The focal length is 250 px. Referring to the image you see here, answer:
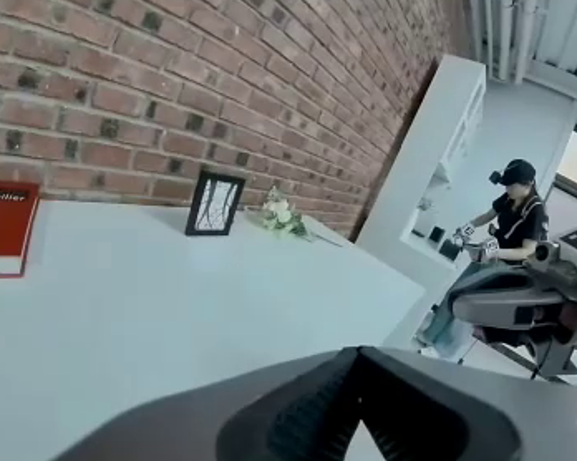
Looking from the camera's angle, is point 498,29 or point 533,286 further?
point 498,29

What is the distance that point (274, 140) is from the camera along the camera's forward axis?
80.6 cm

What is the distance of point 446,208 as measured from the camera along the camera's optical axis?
2103 mm

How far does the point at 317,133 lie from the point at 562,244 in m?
0.871

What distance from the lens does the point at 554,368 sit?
0.490 ft

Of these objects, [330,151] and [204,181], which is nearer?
[204,181]

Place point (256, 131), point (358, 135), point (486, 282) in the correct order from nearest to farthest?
point (486, 282)
point (256, 131)
point (358, 135)

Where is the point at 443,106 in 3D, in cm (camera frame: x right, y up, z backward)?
(83.3, 70.1, -112.0)

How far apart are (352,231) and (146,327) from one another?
135.2cm

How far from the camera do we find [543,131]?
148.9cm

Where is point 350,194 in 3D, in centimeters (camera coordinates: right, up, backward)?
(33.1, 19.3, -131.3)

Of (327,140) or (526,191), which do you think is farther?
(526,191)

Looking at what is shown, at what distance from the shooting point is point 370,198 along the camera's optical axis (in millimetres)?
1499

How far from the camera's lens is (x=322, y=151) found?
3.249 ft

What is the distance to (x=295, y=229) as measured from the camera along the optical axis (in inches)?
32.47

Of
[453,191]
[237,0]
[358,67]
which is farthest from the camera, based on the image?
[453,191]

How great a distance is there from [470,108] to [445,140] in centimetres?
29.6

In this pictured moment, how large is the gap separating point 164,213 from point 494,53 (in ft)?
8.965

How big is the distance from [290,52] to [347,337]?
2.527 ft

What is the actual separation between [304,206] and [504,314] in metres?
0.955

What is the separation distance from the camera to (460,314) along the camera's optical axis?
0.183 meters

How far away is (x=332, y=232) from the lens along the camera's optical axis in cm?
100.7

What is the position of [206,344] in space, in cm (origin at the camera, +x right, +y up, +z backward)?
(-11.7, -15.5, -33.9)
